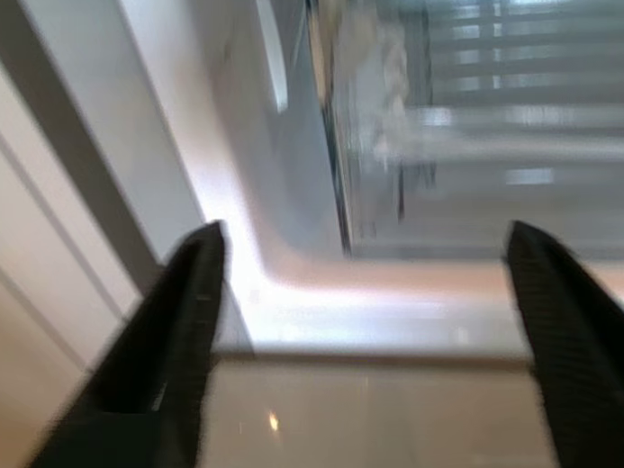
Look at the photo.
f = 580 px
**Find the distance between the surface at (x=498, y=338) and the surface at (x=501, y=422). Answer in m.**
0.037 m

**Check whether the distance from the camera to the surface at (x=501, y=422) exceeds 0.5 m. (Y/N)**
N

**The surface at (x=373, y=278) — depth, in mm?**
245 mm

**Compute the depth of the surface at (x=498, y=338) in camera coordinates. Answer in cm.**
25.2 cm

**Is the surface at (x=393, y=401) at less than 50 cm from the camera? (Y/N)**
Y

